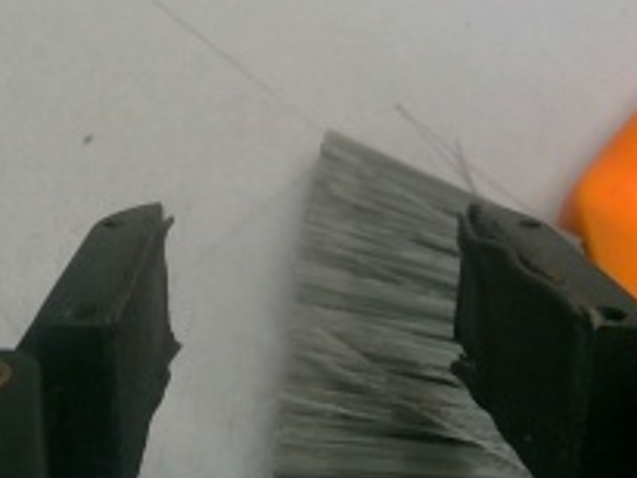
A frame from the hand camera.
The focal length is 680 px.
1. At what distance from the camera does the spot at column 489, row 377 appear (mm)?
93 mm
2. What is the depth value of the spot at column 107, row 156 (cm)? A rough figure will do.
18 cm
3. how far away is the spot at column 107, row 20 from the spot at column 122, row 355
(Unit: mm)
161 mm
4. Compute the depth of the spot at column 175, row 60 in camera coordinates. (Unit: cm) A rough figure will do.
20 cm
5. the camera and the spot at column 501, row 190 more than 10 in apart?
No
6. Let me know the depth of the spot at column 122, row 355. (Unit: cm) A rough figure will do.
7 cm
